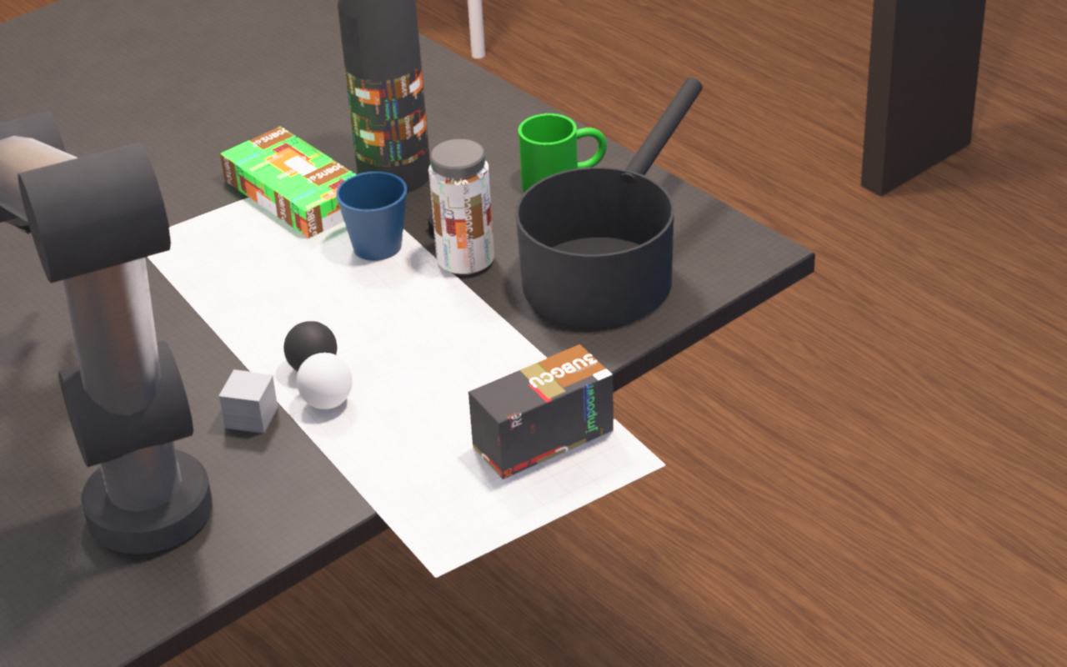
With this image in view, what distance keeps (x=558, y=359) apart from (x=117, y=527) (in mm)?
453

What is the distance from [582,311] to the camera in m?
2.081

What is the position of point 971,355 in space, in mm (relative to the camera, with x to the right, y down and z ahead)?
(722, 36, 3233)

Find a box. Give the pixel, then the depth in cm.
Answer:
(541, 411), 188.4 cm

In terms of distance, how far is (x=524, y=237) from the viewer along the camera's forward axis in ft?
6.804

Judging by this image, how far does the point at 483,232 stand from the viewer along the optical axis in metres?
2.148

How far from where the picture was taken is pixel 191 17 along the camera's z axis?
8.799 ft

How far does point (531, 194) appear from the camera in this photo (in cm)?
214.1

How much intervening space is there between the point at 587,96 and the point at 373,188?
1773 mm

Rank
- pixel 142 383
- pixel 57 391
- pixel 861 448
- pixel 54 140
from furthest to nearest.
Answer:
1. pixel 861 448
2. pixel 57 391
3. pixel 54 140
4. pixel 142 383

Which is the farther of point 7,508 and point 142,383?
point 7,508

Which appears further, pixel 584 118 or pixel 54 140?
pixel 584 118

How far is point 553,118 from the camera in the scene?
2.292 meters

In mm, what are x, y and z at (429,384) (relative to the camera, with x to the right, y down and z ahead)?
(-107, 53, 2027)

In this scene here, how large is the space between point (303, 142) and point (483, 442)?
58.5 centimetres

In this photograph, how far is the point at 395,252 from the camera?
2.210 m

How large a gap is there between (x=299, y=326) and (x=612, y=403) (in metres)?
0.340

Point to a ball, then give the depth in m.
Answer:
[308,343], 2.010 m

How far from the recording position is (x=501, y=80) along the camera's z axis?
2511 millimetres
